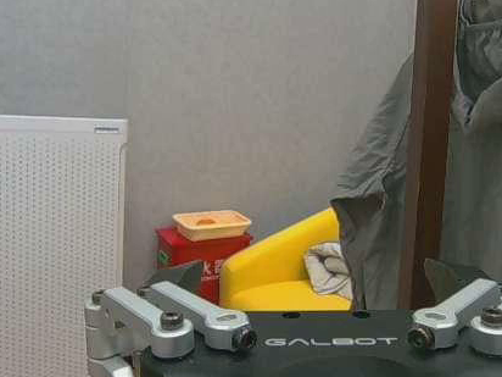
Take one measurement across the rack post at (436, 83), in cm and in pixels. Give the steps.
True span ~ 4.5 cm
Edge pixels: (414, 82), (451, 85)
Span in the image = sqrt((451 - 414)**2 + (85 - 82)**2) = 37 px
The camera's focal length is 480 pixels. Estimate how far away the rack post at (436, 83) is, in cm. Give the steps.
Distance from the camera = focal length * true span / span in the image = 480 * 4.5 / 37 = 58.4 cm
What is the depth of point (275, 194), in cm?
227.9
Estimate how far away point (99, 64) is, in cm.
181.1
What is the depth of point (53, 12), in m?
1.70
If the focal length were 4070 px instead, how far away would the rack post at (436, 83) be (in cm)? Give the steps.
Distance from the camera = focal length * true span / span in the image = 4070 * 4.5 / 37 = 495.0 cm
